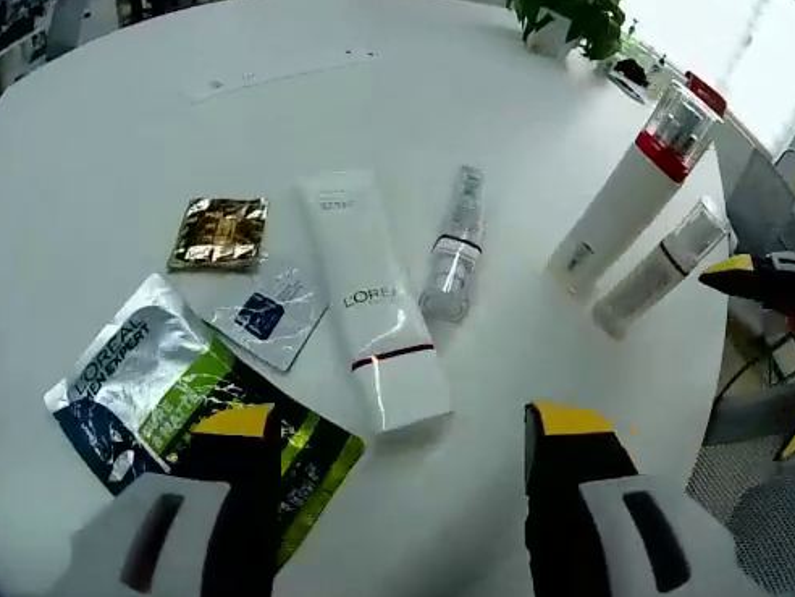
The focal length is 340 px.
the small bottle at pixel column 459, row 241 is the destination; in depth from the camera, the potted plant goes closer
Toward the potted plant, the small bottle must move in the image in this vertical direction: up.
The direction the potted plant must move sideways to be horizontally centred in the image is left.
